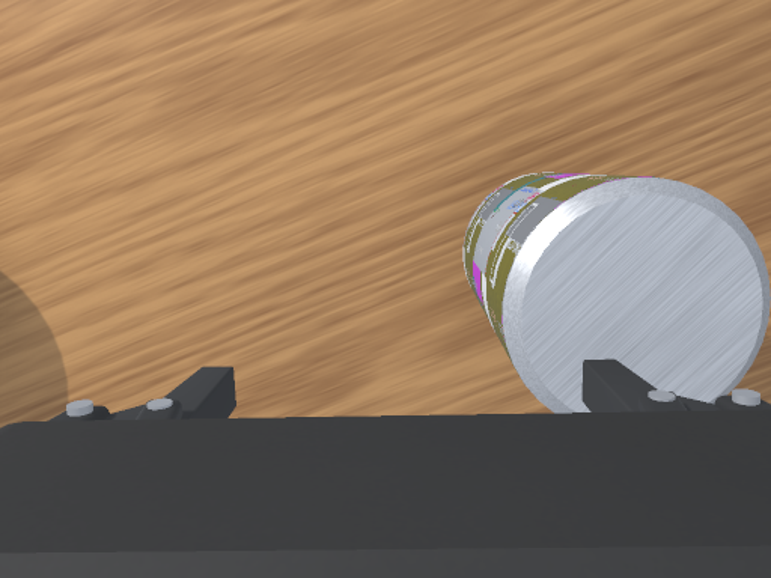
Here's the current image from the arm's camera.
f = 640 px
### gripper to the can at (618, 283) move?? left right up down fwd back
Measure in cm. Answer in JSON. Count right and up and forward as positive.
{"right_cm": 5.1, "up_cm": 2.2, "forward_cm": 1.0}

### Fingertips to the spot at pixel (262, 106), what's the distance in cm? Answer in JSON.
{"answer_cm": 16.4}

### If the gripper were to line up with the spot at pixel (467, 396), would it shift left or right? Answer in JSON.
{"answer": "right"}

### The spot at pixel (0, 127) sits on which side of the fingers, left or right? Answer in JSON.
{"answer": "left"}

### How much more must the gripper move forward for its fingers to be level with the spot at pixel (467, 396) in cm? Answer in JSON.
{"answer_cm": 13.2}

